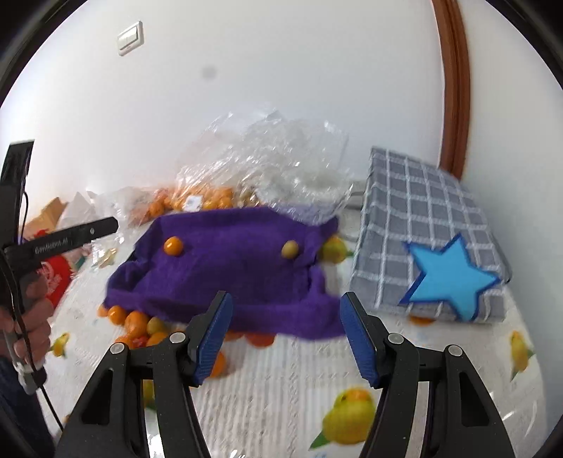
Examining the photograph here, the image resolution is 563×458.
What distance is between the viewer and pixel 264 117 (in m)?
0.442

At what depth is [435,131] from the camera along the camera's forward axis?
0.417 m

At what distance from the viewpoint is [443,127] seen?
401 mm

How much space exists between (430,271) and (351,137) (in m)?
0.366

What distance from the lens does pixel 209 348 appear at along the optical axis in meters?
0.075

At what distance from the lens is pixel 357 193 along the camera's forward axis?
16.48 inches

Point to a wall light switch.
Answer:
(130, 38)

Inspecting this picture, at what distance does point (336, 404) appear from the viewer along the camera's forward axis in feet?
0.534

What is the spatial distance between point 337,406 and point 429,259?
224 millimetres

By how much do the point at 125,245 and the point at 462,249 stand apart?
667 millimetres

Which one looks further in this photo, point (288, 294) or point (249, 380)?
point (288, 294)

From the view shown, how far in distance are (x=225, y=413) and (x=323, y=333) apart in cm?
13.9

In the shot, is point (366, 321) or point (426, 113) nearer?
point (366, 321)

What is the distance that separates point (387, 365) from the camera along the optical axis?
64 mm

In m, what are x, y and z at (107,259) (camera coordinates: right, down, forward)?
(-0.407, 0.044, 0.368)

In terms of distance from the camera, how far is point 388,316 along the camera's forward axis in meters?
0.227

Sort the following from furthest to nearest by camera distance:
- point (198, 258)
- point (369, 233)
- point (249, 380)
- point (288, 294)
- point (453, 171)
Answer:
point (453, 171), point (198, 258), point (369, 233), point (288, 294), point (249, 380)

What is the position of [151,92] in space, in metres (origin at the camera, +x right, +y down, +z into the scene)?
(-0.349, -0.382, 0.383)

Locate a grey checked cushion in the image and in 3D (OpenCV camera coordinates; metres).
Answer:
(427,225), at (0.228, -0.023, 0.294)
